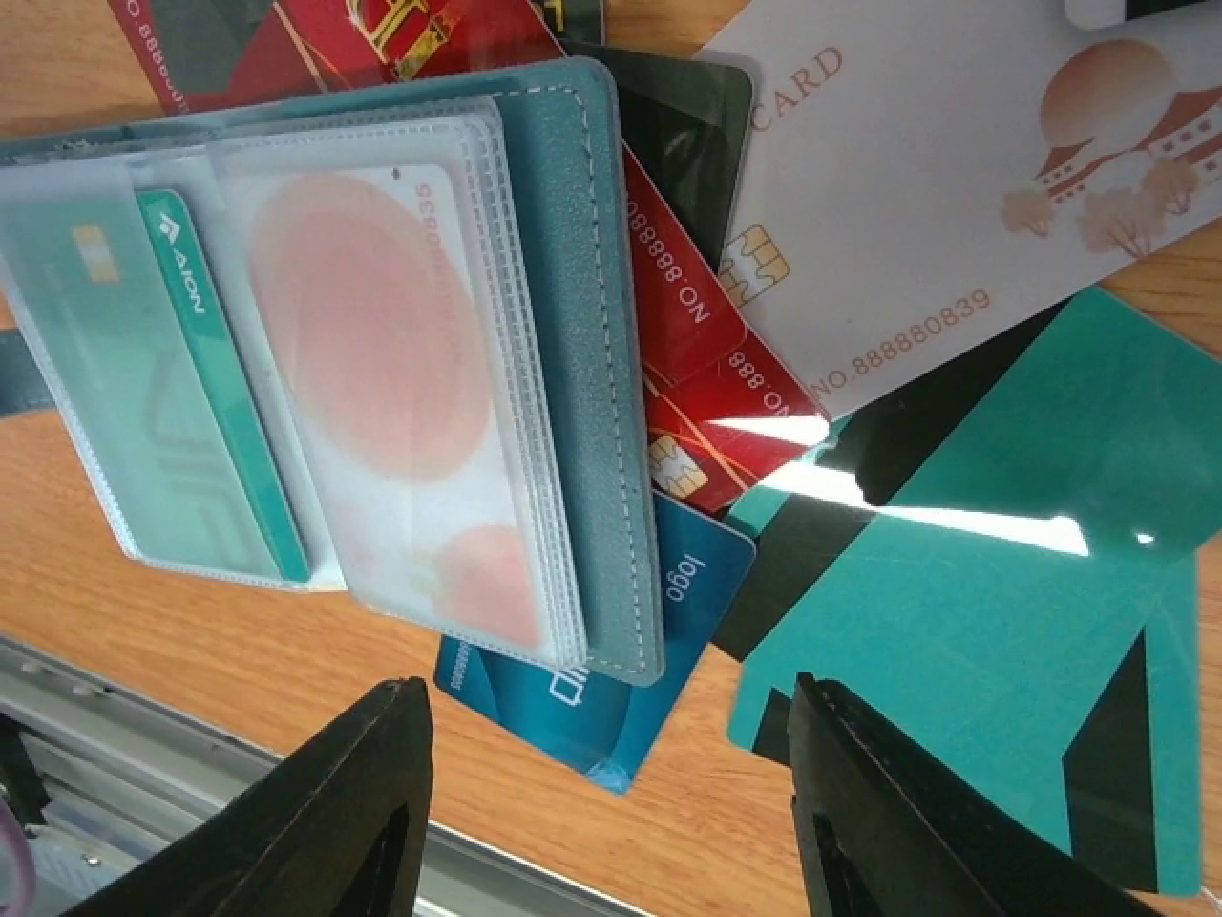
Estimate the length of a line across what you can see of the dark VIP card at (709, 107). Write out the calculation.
Real size ~ 1.8 cm
Opposite edges: (638, 156), (749, 81)
Apparent size = sqrt((749 - 638)**2 + (156 - 81)**2) = 134 px
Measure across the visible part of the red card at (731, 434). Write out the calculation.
Real size ~ 2.0 cm
Opposite edges: (693, 378), (760, 478)
Apparent size = sqrt((760 - 693)**2 + (478 - 378)**2) = 120 px
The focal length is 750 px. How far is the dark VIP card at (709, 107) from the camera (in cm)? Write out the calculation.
Distance from the camera = focal length * real size / apparent size = 750 * 1.8 / 134 = 10.1 cm
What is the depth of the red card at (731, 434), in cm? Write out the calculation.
Distance from the camera = focal length * real size / apparent size = 750 * 2.0 / 120 = 12.5 cm
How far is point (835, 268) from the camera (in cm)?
10.5
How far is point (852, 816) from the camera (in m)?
0.078
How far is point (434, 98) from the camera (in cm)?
10.6
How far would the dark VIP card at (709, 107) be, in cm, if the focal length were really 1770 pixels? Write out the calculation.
Distance from the camera = focal length * real size / apparent size = 1770 * 1.8 / 134 = 23.8 cm
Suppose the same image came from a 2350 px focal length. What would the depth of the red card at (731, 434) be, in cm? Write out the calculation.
Distance from the camera = focal length * real size / apparent size = 2350 * 2.0 / 120 = 39.2 cm
